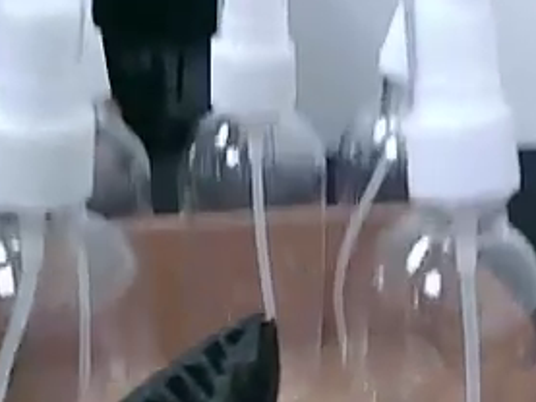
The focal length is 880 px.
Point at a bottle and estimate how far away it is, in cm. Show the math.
Pixel: (254, 167)
Endpoints: (180, 172), (326, 172)
Size in the image = 326 - 180 = 146 px
Physical size ~ 4.1 cm
Depth = focal length * physical size / size in the image = 880 * 4.1 / 146 = 24.7 cm
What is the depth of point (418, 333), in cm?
18.7
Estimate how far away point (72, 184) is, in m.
0.16
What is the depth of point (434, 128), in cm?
16.7
